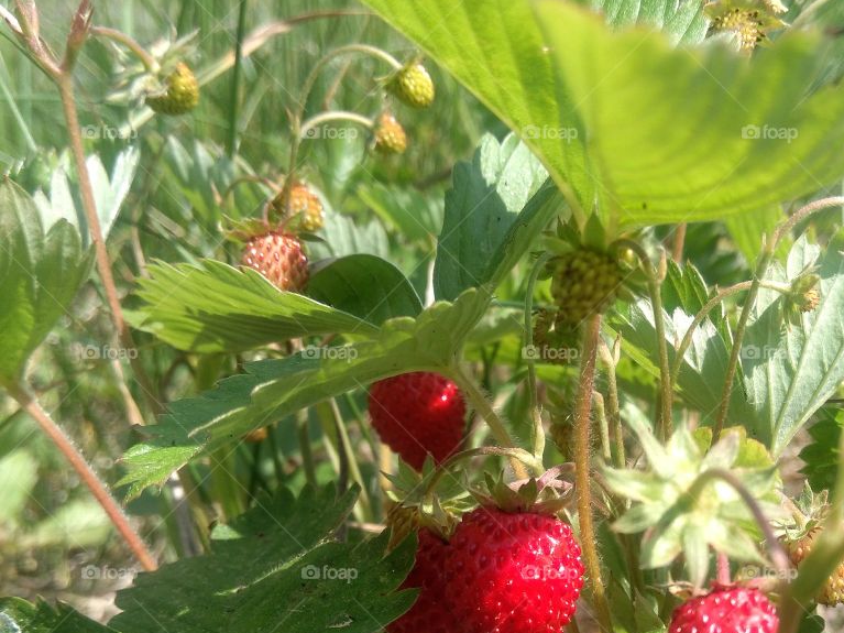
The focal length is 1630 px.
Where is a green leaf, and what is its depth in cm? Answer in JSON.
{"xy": [300, 388], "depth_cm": 14.6}
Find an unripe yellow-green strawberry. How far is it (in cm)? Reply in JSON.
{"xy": [840, 574], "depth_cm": 16.4}
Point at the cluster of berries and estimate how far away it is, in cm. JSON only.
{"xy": [483, 553], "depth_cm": 15.3}
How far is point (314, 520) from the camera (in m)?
0.183
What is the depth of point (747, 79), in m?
0.122
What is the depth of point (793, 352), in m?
0.168
